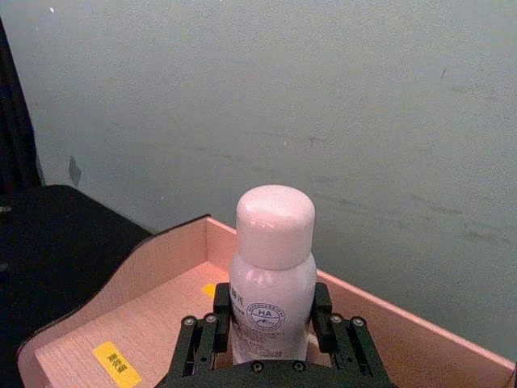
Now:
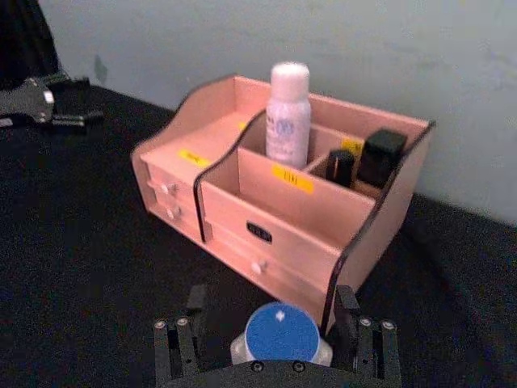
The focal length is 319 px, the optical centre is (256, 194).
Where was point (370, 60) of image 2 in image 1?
[392, 214]
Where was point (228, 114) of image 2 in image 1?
[194, 265]
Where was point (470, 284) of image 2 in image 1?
out of view
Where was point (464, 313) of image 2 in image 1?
out of view
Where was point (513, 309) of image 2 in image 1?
out of view
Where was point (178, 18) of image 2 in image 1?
[156, 130]
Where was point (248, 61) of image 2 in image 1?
[231, 188]
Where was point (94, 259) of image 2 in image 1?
out of view
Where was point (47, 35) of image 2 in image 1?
[28, 130]
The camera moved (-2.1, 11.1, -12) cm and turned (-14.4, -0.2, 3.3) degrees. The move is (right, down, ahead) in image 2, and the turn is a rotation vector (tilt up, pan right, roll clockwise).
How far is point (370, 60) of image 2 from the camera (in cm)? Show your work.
Same point in image 1: (392, 214)
Lens distortion: small
Without the rotation = (392, 214) rotated by (14.4, 0.2, -3.3) degrees = (395, 125)
Parallax in y = 125 - 60 = 65 px
Pixels from centre = 125 - 194 = -69 px
Depth = (focal length * move down - pixels from centre * move ahead) / parallax = (319 * 11.1 - (-69) * (-12)) / 65 = (3540.9 - 828) / 65 = 2712.9 / 65 = 41.7 cm
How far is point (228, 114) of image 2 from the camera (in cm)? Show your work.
Same point in image 1: (194, 265)
Lens distortion: small
Without the rotation = (194, 265) rotated by (14.4, 0.2, -3.3) degrees = (198, 187)
Parallax in y = 187 - 114 = 73 px
Pixels from centre = 187 - 194 = -7 px
Depth = (focal length * move down - pixels from centre * move ahead) / parallax = (319 * 11.1 - (-7) * (-12)) / 73 = (3540.9 - 84) / 73 = 3456.9 / 73 = 47.4 cm
